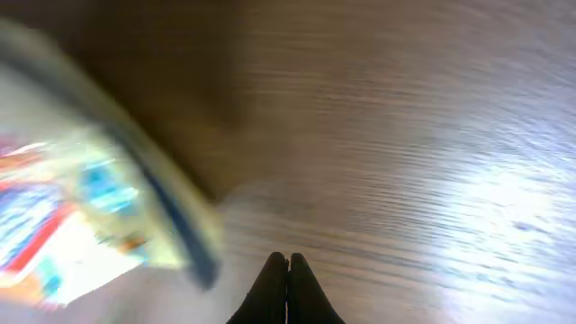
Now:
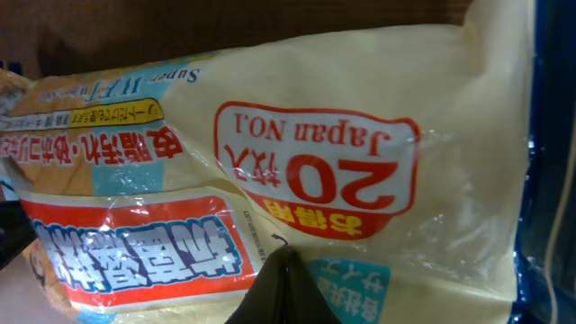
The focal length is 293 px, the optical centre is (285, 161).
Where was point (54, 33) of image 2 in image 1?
out of view
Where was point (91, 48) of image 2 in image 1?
out of view
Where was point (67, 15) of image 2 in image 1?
out of view
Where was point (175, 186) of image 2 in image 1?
out of view
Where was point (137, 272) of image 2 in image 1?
out of view
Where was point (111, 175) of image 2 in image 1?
out of view
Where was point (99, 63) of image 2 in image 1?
out of view
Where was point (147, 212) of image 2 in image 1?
out of view
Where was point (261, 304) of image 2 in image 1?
on the gripper
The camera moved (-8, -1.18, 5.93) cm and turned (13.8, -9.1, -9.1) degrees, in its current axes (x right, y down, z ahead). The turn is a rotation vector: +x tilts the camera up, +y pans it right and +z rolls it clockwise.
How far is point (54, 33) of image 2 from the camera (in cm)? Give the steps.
Same point in image 1: out of view, so can't triangulate
Depth ≈ 13.5 cm
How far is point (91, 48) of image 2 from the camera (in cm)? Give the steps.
Same point in image 1: out of view, so can't triangulate
Depth ≈ 12.6 cm
